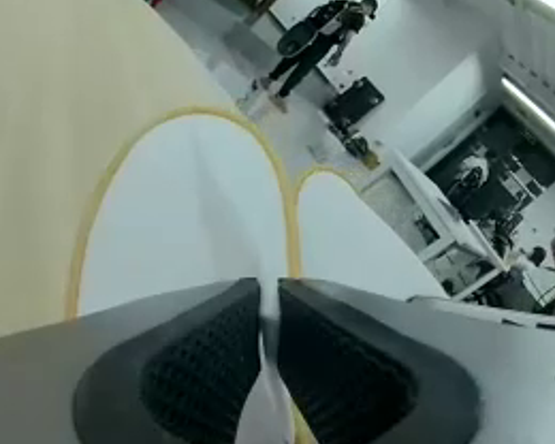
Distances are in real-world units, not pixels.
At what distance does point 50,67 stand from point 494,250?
3.514 metres

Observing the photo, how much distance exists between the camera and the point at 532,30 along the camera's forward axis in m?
2.861

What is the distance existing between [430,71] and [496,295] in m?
3.080

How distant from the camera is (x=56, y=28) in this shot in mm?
235

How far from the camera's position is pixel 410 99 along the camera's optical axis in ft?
13.930

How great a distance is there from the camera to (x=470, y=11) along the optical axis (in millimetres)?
3565

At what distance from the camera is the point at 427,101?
13.962 ft

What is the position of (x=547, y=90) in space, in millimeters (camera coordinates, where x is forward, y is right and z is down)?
(3657, 3999, -1622)

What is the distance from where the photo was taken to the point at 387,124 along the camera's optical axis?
4.468 m

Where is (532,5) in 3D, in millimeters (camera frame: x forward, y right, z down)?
(2186, 2575, -1906)

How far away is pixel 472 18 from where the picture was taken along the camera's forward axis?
3.574m

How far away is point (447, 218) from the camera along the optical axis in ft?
4.717

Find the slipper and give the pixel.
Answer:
(180, 218)
